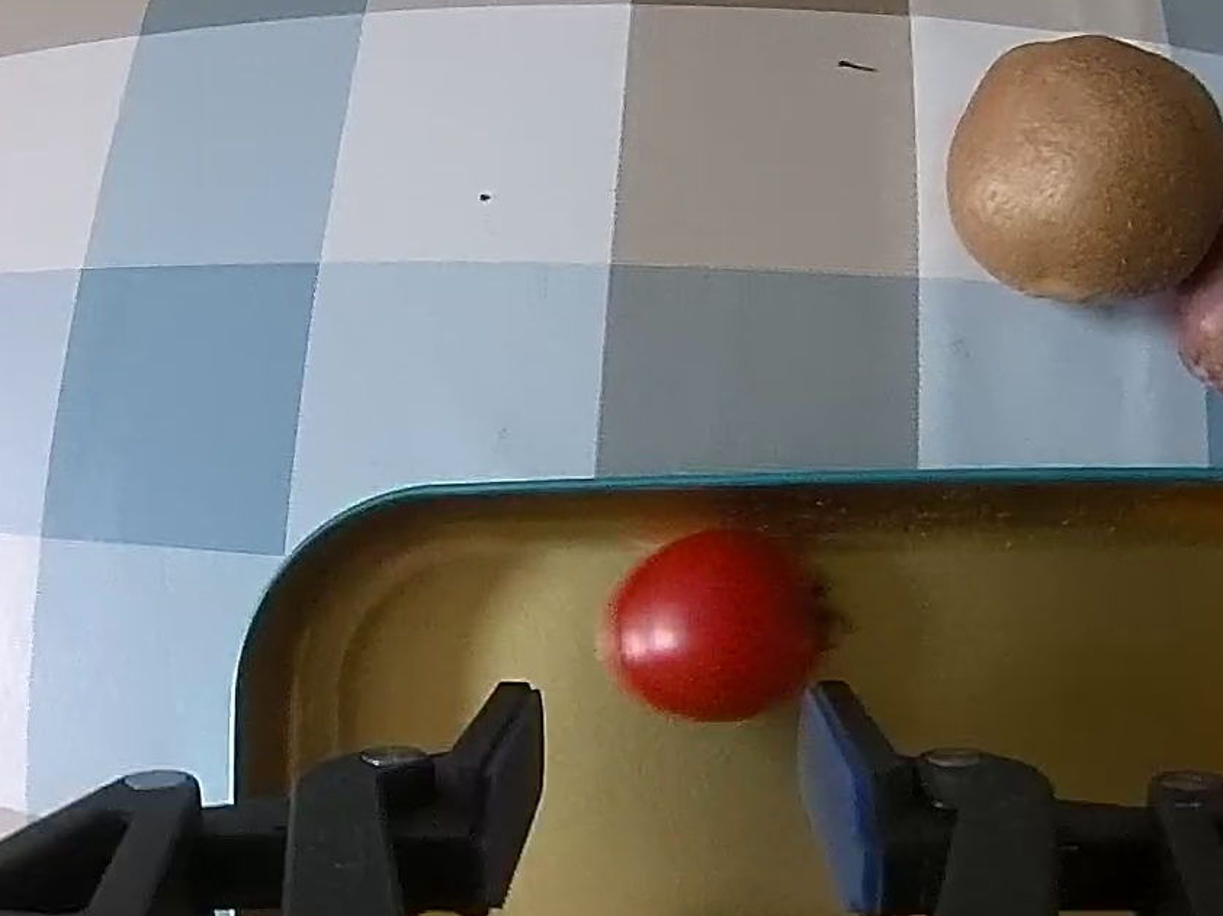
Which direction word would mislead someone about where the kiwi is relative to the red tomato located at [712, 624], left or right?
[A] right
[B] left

[B]

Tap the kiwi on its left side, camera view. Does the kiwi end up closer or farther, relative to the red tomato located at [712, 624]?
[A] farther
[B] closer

[A]

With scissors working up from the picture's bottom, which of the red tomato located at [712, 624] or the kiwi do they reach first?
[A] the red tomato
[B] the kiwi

[A]

